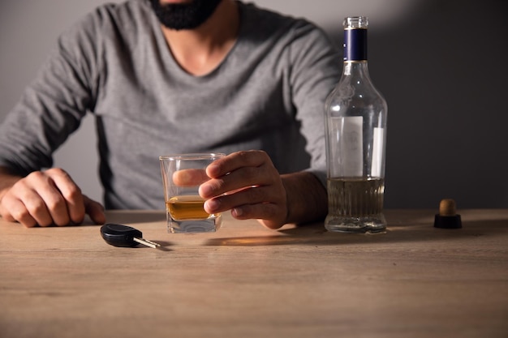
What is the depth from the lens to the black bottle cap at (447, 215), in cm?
106.4
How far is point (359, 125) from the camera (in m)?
1.00
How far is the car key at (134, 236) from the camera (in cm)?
91.3
